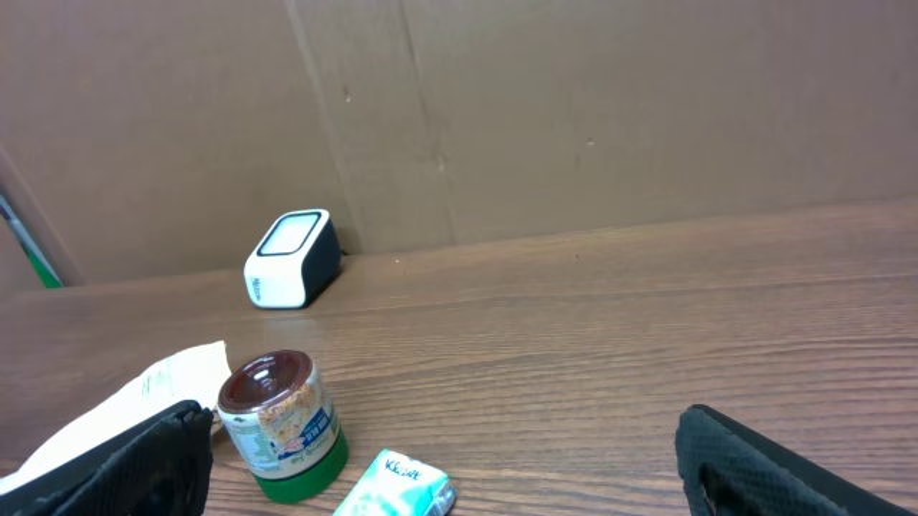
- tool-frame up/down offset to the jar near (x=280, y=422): 0.145 metres down
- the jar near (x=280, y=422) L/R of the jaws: Left
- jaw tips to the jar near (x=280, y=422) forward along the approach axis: 0.149 metres
